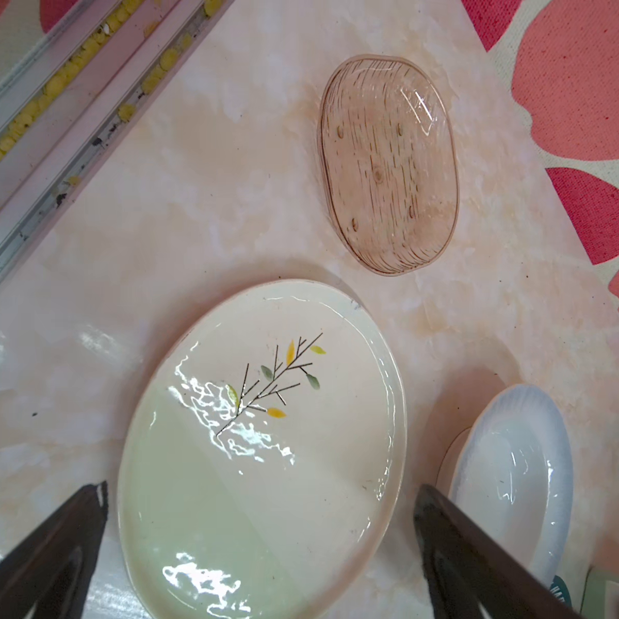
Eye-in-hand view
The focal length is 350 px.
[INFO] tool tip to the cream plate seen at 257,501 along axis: 8.2 cm.
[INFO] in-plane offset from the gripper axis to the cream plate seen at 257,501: Left 0.1 cm, then down 11.7 cm.
